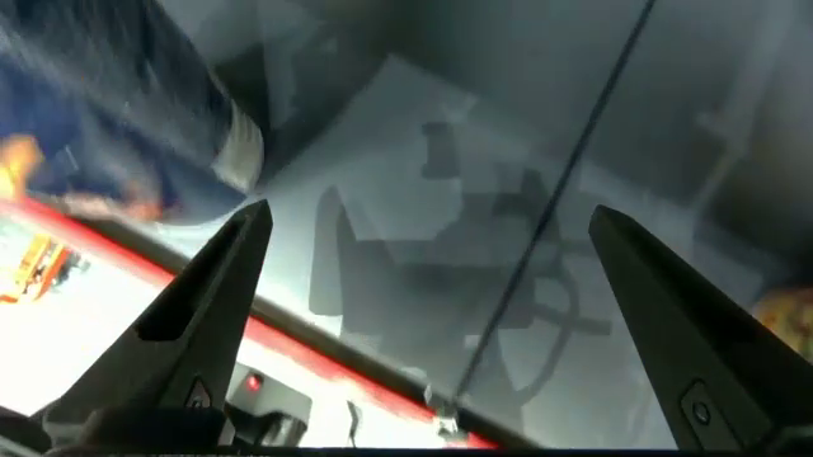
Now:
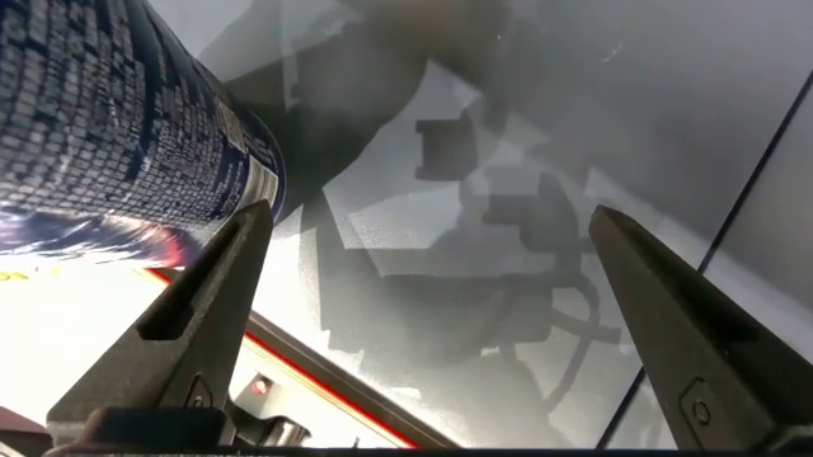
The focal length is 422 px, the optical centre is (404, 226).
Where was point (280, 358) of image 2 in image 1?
hidden
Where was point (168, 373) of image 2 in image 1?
on the gripper
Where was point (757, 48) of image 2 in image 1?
out of view
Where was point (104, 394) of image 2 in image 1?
on the gripper
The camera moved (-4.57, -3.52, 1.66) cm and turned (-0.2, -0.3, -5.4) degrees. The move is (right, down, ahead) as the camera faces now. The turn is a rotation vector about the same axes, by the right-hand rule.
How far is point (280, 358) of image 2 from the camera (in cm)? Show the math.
In image 1: hidden, so can't triangulate
Estimated depth ≈ 17.5 cm
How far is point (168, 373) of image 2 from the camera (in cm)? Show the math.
In image 1: it moves with the camera, so can't triangulate
Estimated depth ≈ 6.9 cm
